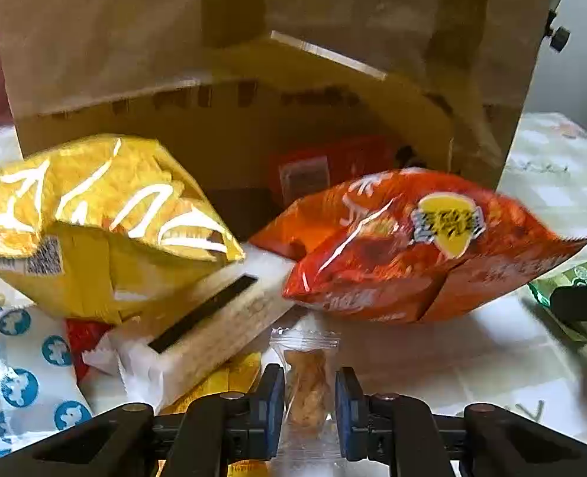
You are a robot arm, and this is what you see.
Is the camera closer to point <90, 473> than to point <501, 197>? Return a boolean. True
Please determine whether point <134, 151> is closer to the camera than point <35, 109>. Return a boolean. True
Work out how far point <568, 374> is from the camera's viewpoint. ~7.6 inches.
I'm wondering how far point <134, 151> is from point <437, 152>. ~5.0 inches.
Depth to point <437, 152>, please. ~7.2 inches.
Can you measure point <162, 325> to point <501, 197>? ~6.0 inches.
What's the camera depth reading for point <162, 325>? ~7.1 inches.
